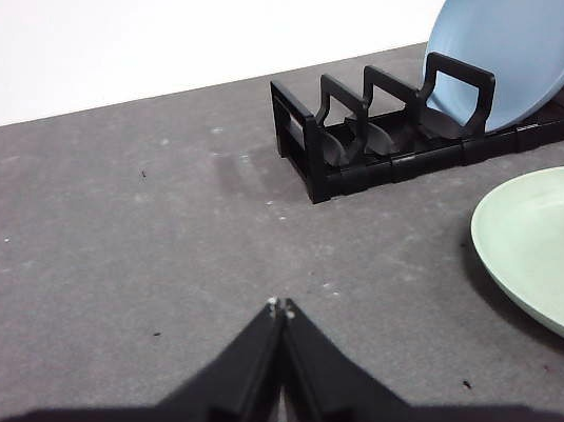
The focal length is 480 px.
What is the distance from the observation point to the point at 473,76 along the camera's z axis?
1.415ft

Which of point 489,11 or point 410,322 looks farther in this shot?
point 489,11

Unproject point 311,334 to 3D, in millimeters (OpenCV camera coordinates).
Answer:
(7, 28, 106)

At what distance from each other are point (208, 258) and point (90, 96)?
18.01 inches

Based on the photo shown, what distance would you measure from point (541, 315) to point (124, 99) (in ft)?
2.104

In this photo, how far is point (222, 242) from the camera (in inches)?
14.85

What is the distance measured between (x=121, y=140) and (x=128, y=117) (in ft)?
0.272

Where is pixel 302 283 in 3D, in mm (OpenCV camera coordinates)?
(14, 50, 325)

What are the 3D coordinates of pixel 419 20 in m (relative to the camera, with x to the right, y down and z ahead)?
(0.229, -0.320, 0.811)

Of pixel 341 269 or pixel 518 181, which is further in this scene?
pixel 518 181

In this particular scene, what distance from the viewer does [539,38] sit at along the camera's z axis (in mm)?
428

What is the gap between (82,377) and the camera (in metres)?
0.277

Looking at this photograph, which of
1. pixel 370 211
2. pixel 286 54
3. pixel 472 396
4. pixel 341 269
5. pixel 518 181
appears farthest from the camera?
pixel 286 54

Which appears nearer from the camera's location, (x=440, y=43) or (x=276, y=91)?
(x=276, y=91)

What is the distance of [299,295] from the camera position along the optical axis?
1.037 ft

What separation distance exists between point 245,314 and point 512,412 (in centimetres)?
25.9

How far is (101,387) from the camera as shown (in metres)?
0.269

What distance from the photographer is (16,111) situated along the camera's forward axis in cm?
68.3

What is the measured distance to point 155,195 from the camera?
45.7 cm

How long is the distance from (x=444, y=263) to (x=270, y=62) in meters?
0.533

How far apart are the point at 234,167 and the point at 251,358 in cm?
40.2

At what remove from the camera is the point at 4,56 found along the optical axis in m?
0.652

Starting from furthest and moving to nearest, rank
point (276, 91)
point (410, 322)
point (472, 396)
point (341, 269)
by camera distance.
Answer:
point (276, 91)
point (341, 269)
point (410, 322)
point (472, 396)
